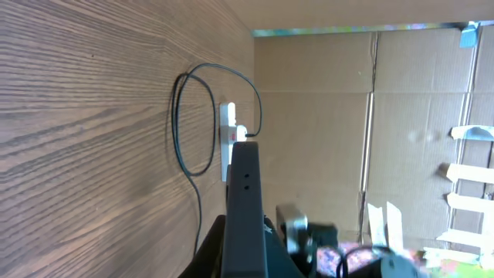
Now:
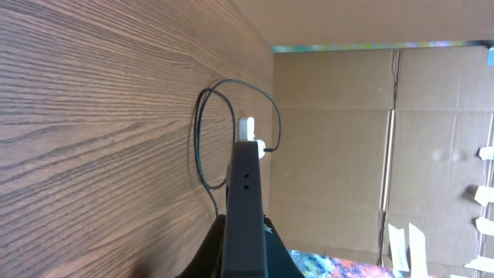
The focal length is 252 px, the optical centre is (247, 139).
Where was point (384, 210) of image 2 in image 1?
[363, 190]
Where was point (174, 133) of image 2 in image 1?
[150, 119]
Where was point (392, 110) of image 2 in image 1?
[371, 93]
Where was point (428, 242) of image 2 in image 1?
[404, 219]
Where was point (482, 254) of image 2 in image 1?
[452, 227]
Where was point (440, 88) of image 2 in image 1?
[416, 70]
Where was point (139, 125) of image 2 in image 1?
[110, 112]
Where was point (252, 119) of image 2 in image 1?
[232, 104]
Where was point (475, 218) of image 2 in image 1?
[446, 194]
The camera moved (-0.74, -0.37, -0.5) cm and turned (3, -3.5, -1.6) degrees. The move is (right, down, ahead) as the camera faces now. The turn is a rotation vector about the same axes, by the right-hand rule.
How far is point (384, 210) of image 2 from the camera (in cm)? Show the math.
In image 1: (363, 190)
Lens distortion: small
With the camera's turn undone = (363, 190) rotated by (-3, 3.5, 1.6) degrees = (382, 209)
Parallax in x = 382 - 384 = -2 px, too small to triangulate
Estimated depth ≈ 92.3 cm
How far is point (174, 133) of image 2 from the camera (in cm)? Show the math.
In image 1: (150, 119)
Lens distortion: small
With the camera's turn undone = (150, 119) rotated by (-3, 3.5, 1.6) degrees = (168, 130)
Parallax in x = 168 - 174 = -6 px, too small to triangulate
Estimated depth ≈ 36.9 cm
